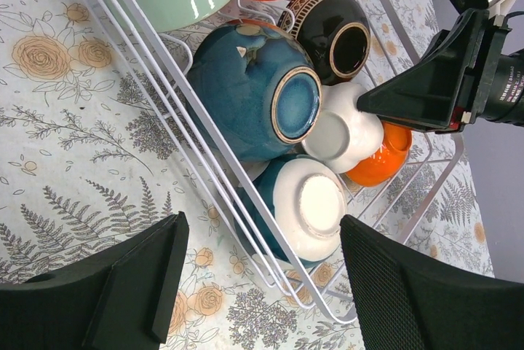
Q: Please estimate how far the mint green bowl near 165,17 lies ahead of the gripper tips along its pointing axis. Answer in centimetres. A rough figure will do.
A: About 15 cm.
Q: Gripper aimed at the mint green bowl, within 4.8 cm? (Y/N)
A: N.
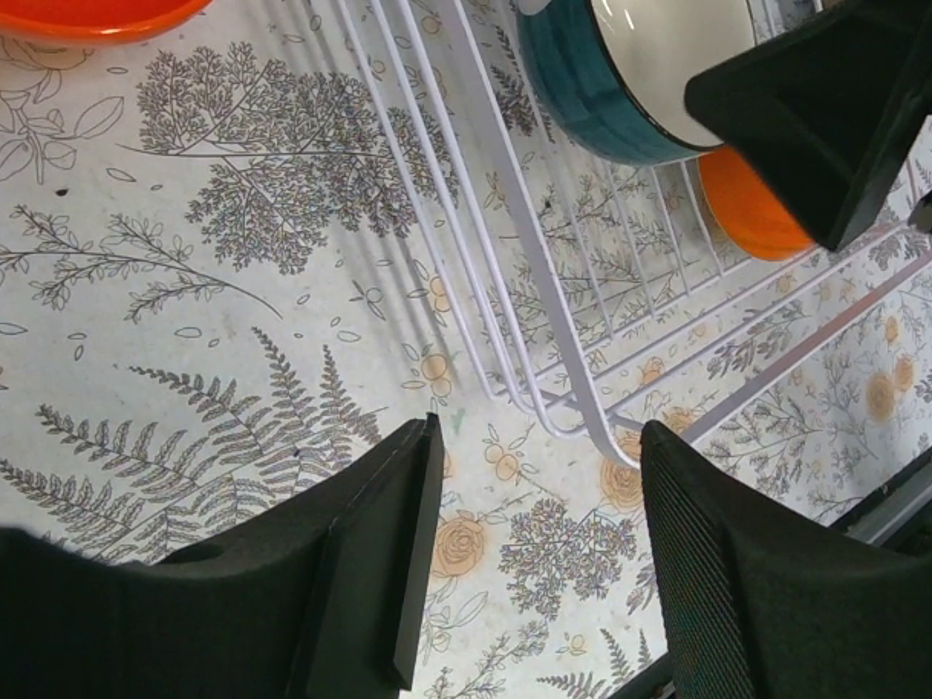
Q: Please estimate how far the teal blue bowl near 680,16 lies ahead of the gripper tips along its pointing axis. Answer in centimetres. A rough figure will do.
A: About 20 cm.
